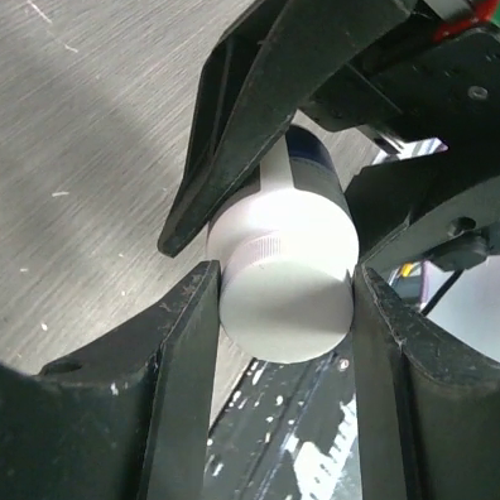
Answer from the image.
Estimate the camera's range to the white pill bottle. [inches] No need to be exact. Number only.
Answer:
5
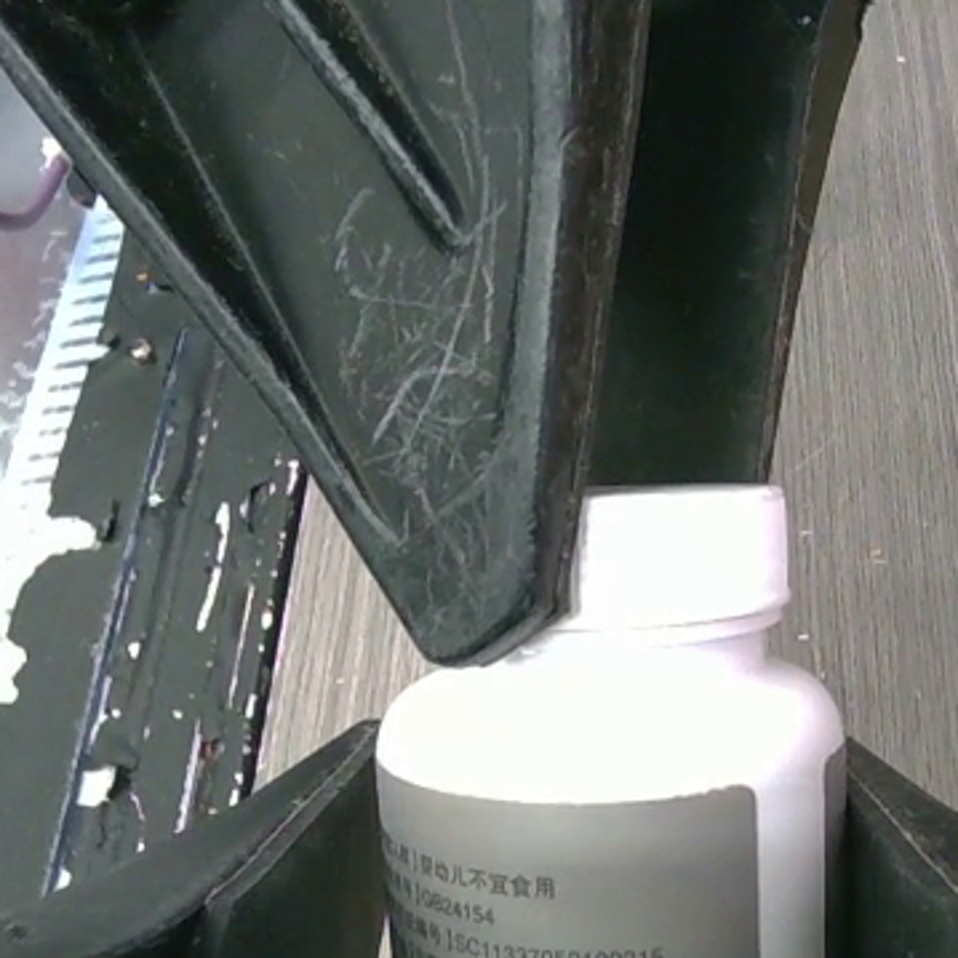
Estimate the camera's range to the cap at 692,553. [inches] No need to be exact. Number only.
Answer:
4
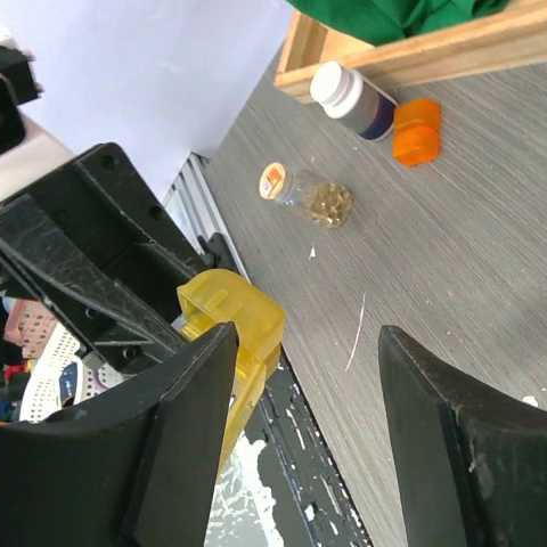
Estimate the camera's range to the white cap. [inches] No need to be exact. Number only.
Answer:
16
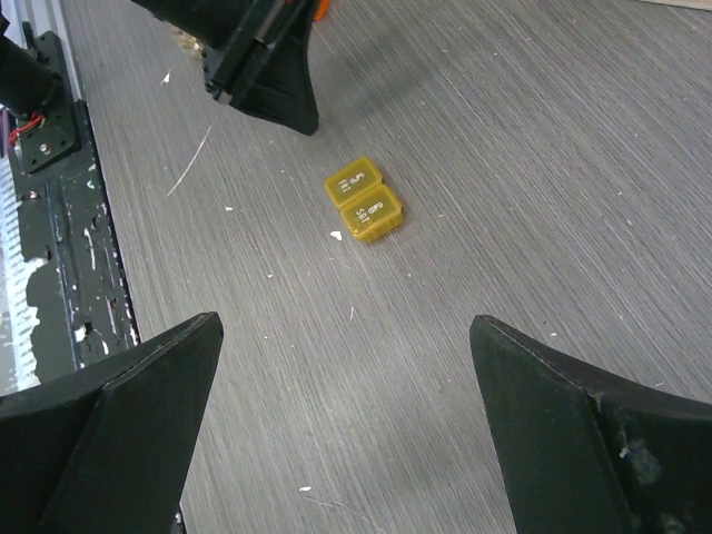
Estimate the camera's range to the yellow pill box at 374,214. [inches] No need to be exact. Number only.
Answer:
12
